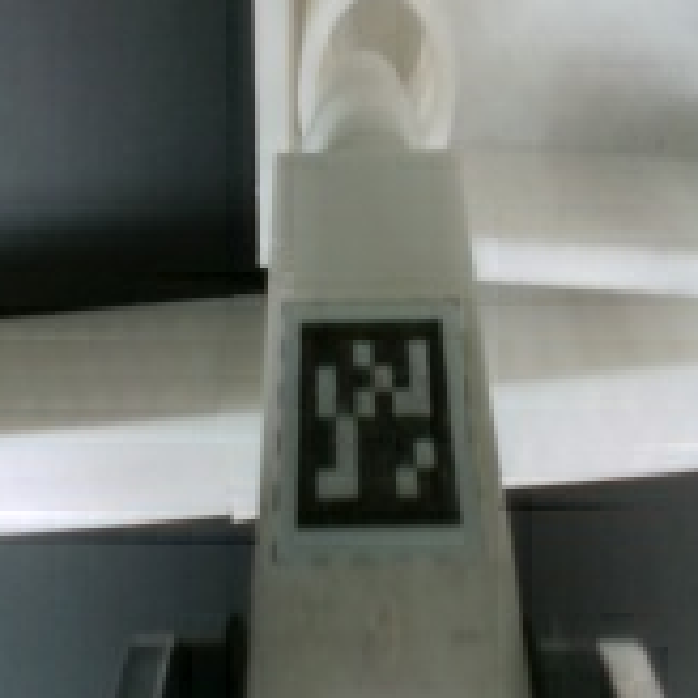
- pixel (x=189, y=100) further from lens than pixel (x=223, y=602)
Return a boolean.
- false
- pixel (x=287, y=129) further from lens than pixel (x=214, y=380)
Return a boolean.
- false
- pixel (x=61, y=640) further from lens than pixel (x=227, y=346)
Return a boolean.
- true
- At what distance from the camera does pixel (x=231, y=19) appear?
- 16.5 cm
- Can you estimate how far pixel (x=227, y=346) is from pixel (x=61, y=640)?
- 11.4 cm
